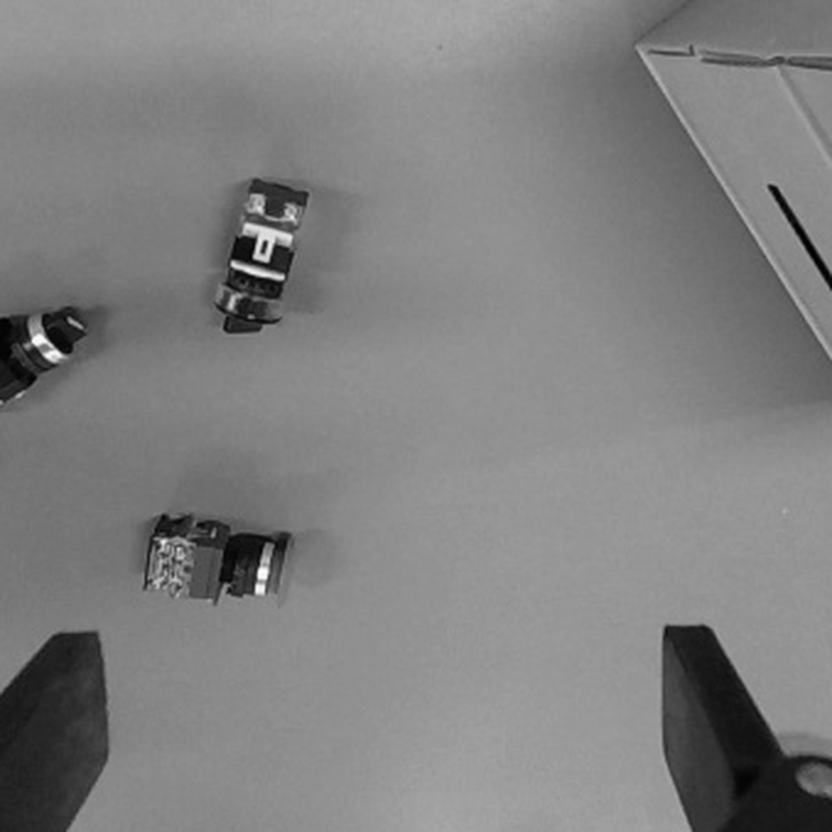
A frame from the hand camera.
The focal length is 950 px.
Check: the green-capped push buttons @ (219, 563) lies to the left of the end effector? yes
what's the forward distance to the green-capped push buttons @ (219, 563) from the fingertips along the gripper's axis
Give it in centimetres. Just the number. 33.3
